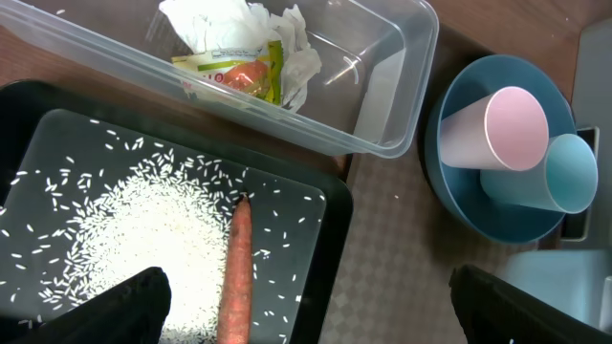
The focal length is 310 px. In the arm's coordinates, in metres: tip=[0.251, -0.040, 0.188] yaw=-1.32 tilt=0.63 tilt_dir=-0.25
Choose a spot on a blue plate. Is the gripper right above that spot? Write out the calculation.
Blue plate: pixel (511, 224)
Going straight down, the gripper lands at: (237, 228)
Gap right in the picture ~ 0.297 m
Gap up in the picture ~ -0.002 m
Picture right, in the arm's axes = (cos(yaw), sin(yaw)) = (cos(-1.32), sin(-1.32)) = (0.248, -0.969)
Picture up, in the arm's axes = (-sin(yaw), cos(yaw)) = (0.969, 0.248)
Move = gap right * picture right + gap up * picture up = 0.297 * (0.248, -0.969) + (-0.002) * (0.969, 0.248) = (0.072, -0.288) m
New position = tip + move = (0.251, -0.040) + (0.072, -0.288) = (0.323, -0.328) m
Distance to move = sqrt(0.072**2 + (-0.288)**2) = 0.297 m
Lined up (within 0.02 m)? 0.297 >= 0.02, so no
